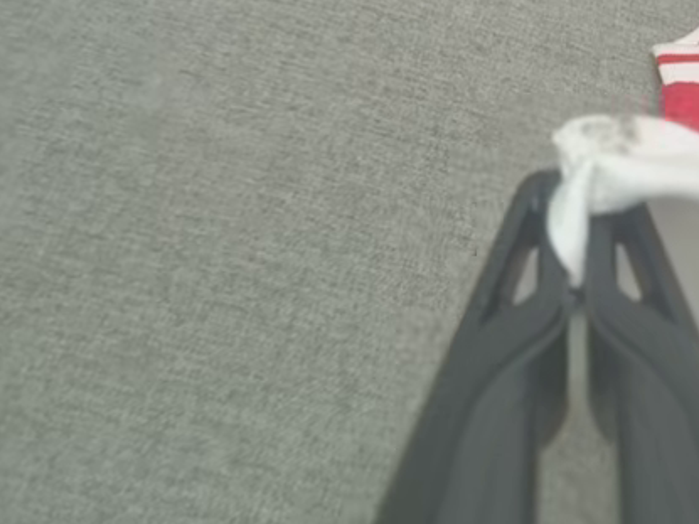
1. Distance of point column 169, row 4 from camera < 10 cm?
no
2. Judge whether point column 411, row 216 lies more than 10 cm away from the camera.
yes
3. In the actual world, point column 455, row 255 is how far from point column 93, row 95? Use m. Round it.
approximately 0.09 m
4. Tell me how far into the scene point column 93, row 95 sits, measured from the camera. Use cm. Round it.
approximately 22 cm
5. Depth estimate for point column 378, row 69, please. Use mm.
approximately 221 mm
